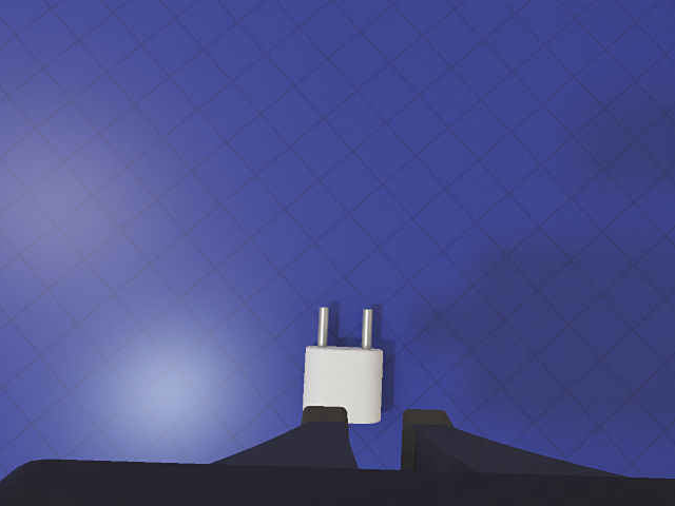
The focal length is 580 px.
- camera-to-charger at pixel (345, 373) distance (centimetres): 24
- distance camera to pixel (319, 230) (centimetres): 27
- estimated depth of pixel (582, 196) (centimetres): 27
- depth reading for pixel (592, 374) (centimetres): 27
- pixel (582, 196) distance from the charger at pixel (345, 373) (centimetres): 14
- viewer distance to pixel (532, 240) (centimetres): 27
- depth reading for pixel (340, 90) (centimetres): 28
